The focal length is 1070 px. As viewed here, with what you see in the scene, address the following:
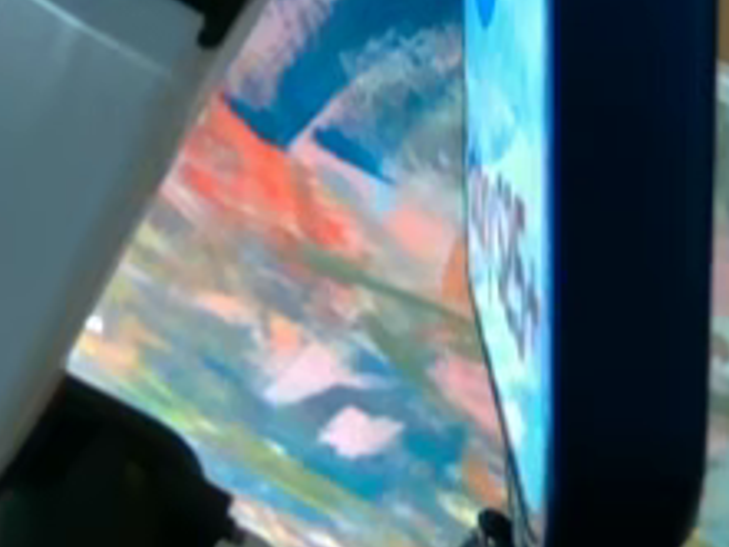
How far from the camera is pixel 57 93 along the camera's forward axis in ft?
0.807

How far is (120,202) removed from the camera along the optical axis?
26.6 centimetres

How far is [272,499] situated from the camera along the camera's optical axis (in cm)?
168.6

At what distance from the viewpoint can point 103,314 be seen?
4.519 ft

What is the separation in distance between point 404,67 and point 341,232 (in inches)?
10.00

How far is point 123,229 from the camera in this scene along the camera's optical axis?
0.277m

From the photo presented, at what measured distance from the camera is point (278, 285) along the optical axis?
122.1cm

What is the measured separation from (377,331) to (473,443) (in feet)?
0.803

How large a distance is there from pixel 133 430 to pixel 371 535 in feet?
4.446

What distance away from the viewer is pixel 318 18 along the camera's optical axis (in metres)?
0.885

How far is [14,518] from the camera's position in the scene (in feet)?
1.166

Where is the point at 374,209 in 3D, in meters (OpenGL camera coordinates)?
(0.014, 0.064, -1.062)

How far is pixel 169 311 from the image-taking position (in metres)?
1.332

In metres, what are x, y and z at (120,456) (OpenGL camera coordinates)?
(-0.080, -0.061, -0.380)

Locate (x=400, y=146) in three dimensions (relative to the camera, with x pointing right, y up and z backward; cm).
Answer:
(3.6, 11.6, -97.8)
